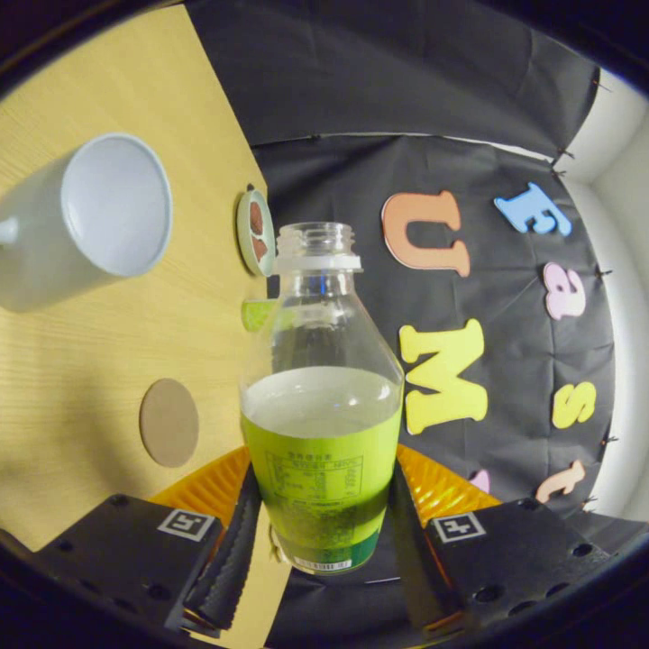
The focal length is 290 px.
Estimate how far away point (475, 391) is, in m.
0.797
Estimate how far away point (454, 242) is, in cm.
83.8
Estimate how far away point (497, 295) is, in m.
0.832
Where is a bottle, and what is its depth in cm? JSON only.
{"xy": [323, 377], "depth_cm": 9.5}
